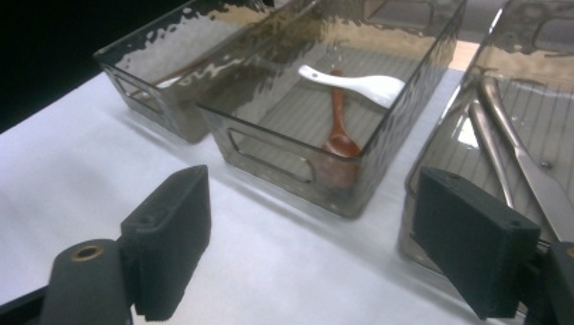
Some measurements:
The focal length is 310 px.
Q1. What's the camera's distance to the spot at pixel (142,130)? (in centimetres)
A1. I'd say 37.4 cm.

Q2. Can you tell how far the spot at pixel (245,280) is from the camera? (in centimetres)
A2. 22.9 cm.

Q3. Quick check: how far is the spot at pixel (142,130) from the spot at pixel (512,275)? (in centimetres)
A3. approx 38.7 cm

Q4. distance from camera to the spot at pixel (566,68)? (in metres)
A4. Approximately 0.303 m.

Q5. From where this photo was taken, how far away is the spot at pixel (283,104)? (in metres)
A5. Maybe 0.357 m.

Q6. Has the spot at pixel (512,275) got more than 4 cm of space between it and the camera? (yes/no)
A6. yes

